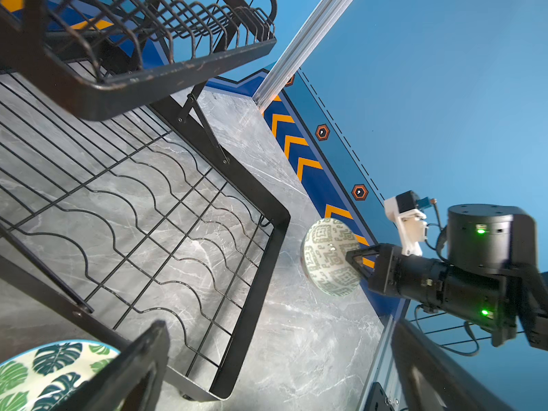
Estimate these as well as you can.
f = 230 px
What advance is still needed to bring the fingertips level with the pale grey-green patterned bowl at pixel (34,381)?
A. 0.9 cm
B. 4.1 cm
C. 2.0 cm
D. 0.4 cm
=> B
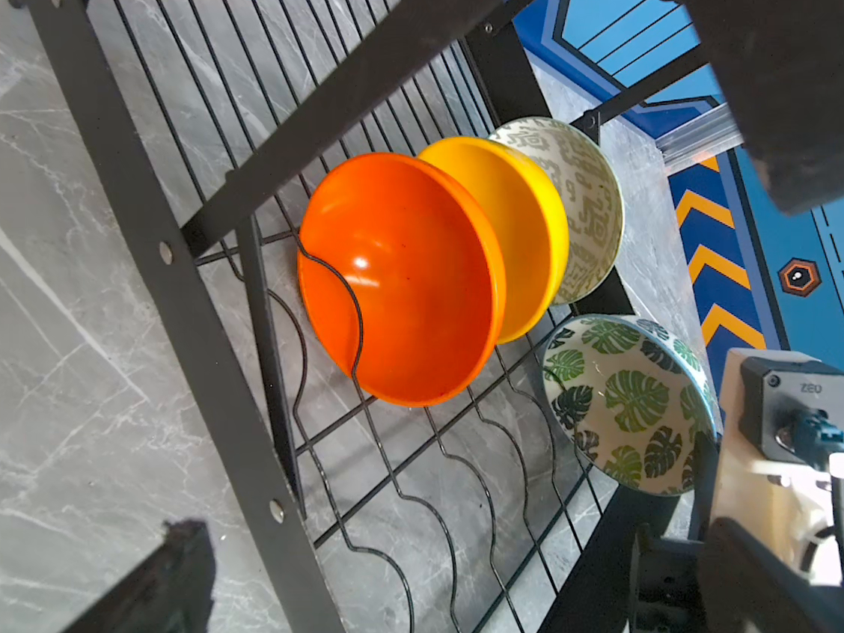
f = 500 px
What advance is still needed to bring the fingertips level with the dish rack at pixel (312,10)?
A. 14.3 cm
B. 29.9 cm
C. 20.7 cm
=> B
